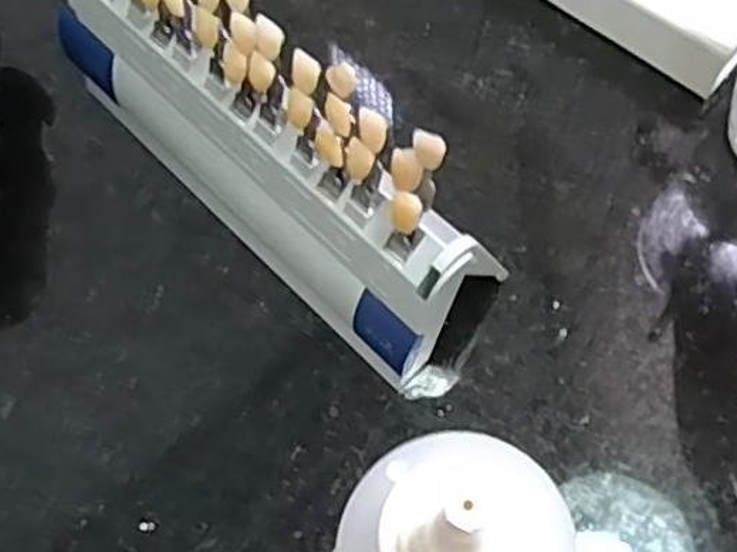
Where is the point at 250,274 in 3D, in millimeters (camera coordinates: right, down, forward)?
(-39, -1, 276)

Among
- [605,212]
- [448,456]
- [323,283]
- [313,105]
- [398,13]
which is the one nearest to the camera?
[448,456]

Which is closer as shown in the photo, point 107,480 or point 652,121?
point 107,480

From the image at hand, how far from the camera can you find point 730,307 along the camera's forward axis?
0.256 meters

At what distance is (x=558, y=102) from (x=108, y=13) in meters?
0.159

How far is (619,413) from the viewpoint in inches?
9.69

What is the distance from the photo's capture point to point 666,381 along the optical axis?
24.9cm

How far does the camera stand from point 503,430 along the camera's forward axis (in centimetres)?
24.7

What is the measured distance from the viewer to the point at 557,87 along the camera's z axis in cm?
29.8

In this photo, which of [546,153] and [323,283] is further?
[546,153]

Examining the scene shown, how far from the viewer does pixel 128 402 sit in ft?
0.861

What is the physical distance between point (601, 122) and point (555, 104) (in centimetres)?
1.8

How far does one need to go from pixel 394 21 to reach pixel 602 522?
0.202m

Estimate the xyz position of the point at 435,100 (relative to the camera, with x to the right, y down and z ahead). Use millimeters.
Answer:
(26, -66, 298)

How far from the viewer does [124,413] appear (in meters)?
0.261

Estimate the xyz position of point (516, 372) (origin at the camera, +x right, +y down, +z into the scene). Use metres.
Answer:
(0.048, 0.031, 0.254)

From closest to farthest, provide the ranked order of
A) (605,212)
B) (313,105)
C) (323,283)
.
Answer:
(313,105) < (323,283) < (605,212)

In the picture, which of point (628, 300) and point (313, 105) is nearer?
point (313, 105)

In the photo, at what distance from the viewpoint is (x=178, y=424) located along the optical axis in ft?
0.841

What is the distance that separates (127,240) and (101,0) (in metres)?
0.079

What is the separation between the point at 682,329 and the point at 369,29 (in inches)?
6.53

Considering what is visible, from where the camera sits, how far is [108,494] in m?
0.251

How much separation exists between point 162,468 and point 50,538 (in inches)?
1.44
